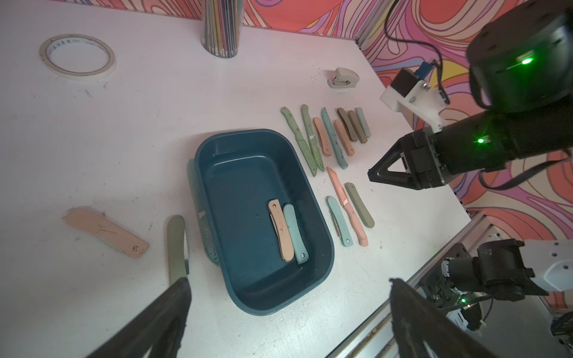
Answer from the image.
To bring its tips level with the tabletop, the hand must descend 9 inches.
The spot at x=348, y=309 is 0 inches above the tabletop.
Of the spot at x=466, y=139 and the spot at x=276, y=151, the spot at x=276, y=151 is lower.
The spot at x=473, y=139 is 10 inches above the tabletop.
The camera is 13 inches above the tabletop.
